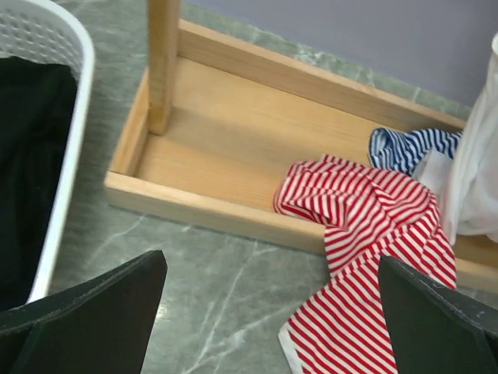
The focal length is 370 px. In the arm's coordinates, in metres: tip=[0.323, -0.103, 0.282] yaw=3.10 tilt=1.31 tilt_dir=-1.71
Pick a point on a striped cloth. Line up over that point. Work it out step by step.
Striped cloth: at (377, 213)
Going straight down, the gripper lands at: (192, 333)
Gap right in the picture: about 0.171 m
Gap up in the picture: about 0.124 m
Picture right, in the arm's axes = (cos(yaw), sin(yaw)) = (cos(3.10), sin(3.10)) = (-0.999, 0.042)
Picture up, in the arm's axes = (-sin(yaw), cos(yaw)) = (-0.042, -0.999)
Move = gap right * picture right + gap up * picture up = 0.171 * (-0.999, 0.042) + 0.124 * (-0.042, -0.999) = (-0.176, -0.117) m
Goal = tip + move = (0.323, -0.103) + (-0.176, -0.117) = (0.147, -0.220) m
Distance to move = sqrt((-0.176)^2 + (-0.117)^2) = 0.211 m
Lined up before moving (within 0.02 m)? 0.211 >= 0.02, so no
